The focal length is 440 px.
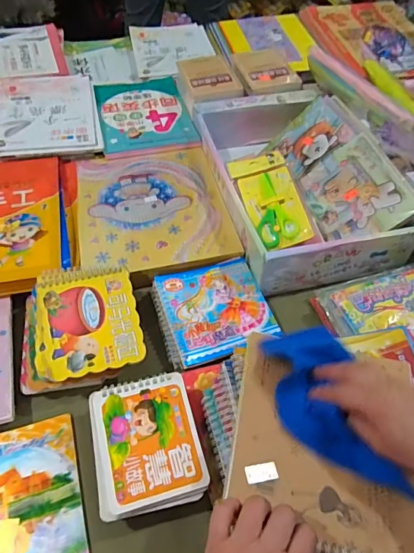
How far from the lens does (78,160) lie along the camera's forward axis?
0.80 meters

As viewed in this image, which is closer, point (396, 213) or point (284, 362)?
point (284, 362)

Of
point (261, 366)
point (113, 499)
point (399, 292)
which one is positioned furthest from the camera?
point (399, 292)

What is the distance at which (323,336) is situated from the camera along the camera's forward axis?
1.668 feet

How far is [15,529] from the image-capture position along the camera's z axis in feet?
1.53

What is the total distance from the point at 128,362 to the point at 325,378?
0.769 ft

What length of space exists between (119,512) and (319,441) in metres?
0.21

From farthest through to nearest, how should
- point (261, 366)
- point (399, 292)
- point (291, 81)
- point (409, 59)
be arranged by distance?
point (409, 59)
point (291, 81)
point (399, 292)
point (261, 366)

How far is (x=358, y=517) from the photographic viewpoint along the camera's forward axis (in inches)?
16.04

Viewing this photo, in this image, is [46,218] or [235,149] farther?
[235,149]

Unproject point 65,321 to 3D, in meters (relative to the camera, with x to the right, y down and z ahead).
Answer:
(-0.180, 0.057, 0.555)

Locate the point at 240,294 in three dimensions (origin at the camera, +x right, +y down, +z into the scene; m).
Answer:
(0.048, 0.026, 0.636)

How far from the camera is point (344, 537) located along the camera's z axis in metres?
0.40

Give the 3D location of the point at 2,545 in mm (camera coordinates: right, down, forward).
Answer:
(-214, 281, 456)

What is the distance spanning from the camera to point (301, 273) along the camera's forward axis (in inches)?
25.37

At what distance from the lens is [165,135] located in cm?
84.7

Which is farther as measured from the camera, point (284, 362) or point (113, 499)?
point (284, 362)

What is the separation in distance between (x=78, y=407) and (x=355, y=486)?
340 mm

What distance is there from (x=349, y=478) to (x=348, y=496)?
1.6cm

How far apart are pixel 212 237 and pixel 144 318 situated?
165 mm

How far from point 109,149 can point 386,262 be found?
0.52m

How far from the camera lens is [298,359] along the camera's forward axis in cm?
49.2

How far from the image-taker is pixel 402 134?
0.76m
